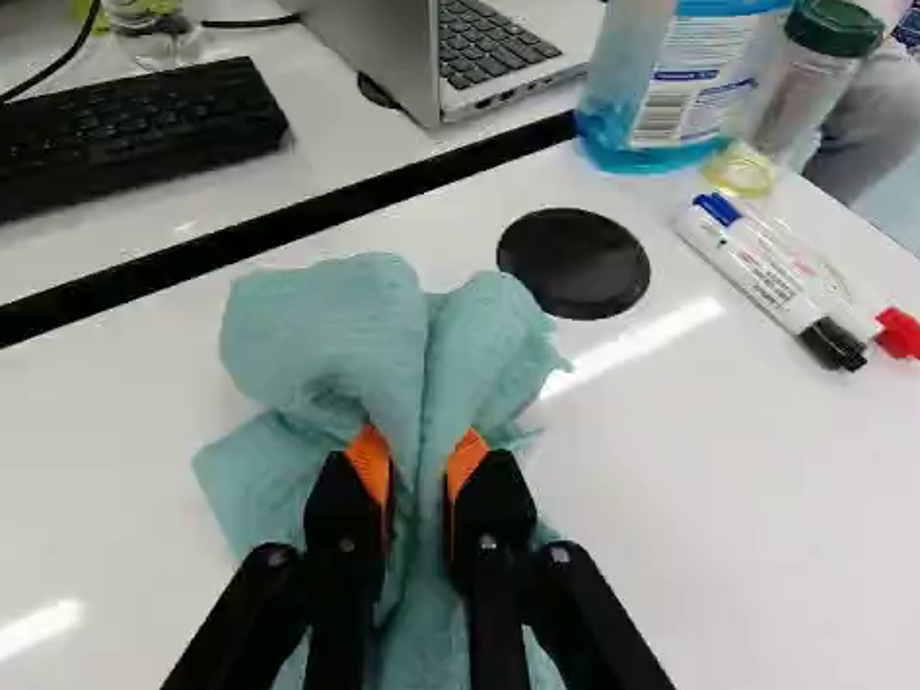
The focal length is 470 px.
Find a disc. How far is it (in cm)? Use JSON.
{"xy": [574, 261], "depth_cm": 27.7}
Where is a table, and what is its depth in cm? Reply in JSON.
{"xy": [866, 525], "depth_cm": 19.7}
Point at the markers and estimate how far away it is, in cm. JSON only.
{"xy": [767, 278], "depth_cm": 25.0}
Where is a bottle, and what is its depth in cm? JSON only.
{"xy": [701, 43], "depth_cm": 24.8}
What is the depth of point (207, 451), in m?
0.200
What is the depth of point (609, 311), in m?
0.258
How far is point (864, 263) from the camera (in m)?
0.275
